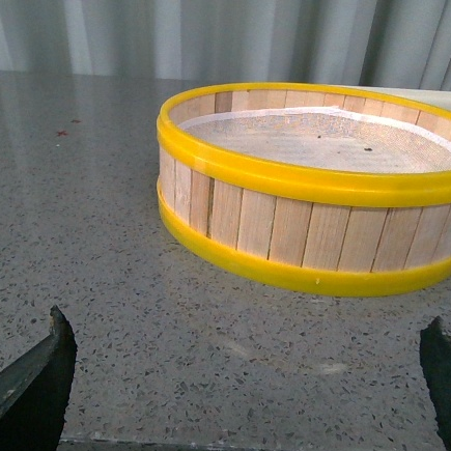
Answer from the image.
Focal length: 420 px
How far ahead of the fingertips is the steamer basket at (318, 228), measured along the gripper's pointing direction?
A: 2 cm
B: 11 cm
C: 5 cm
D: 23 cm
Answer:
B: 11 cm
Sideways adjustment for the steamer basket?
A: right: 5 cm
B: left: 5 cm
Answer:
A: right: 5 cm
